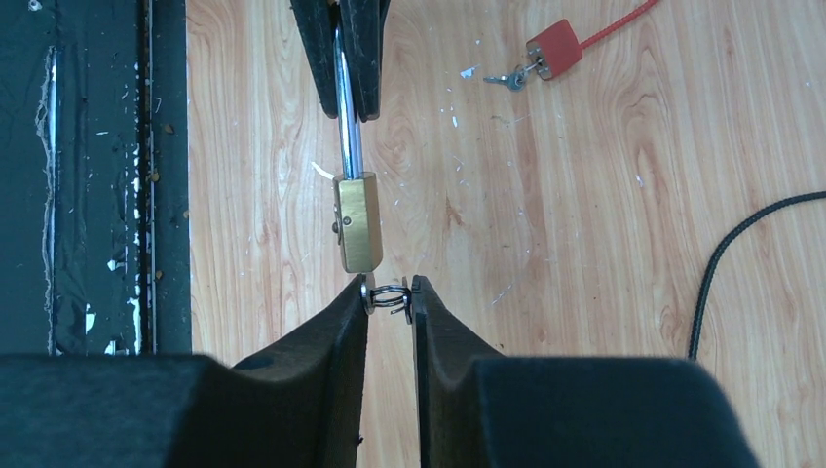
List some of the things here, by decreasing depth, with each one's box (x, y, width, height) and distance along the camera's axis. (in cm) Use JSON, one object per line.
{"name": "silver key", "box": [484, 69, 41, 23], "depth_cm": 33.4}
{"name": "red padlock", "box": [526, 20, 56, 61], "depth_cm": 31.6}

